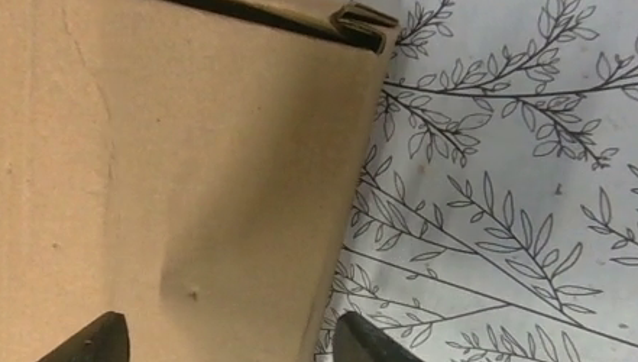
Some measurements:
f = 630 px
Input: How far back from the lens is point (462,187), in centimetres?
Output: Roughly 15.0cm.
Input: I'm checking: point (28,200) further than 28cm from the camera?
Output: no
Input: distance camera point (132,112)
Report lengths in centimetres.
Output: Approximately 14.4cm.
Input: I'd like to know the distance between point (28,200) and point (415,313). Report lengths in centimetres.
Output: It's about 10.6cm.
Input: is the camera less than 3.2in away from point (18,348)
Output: no
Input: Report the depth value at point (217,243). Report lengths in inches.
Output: Around 5.8in.
